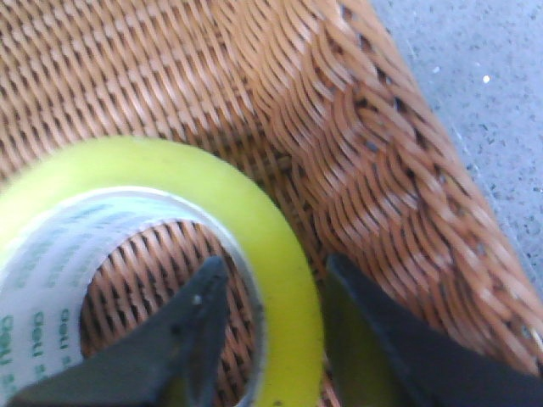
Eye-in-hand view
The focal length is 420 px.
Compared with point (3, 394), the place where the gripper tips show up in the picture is higher.
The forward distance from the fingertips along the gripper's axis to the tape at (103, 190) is 1.4 cm.
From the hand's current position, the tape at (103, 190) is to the left.
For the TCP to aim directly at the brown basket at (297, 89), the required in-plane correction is 1.0 cm right and 5.1 cm up.
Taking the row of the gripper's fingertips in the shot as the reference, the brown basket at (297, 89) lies above it.
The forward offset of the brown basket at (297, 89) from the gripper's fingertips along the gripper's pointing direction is 5.8 cm.
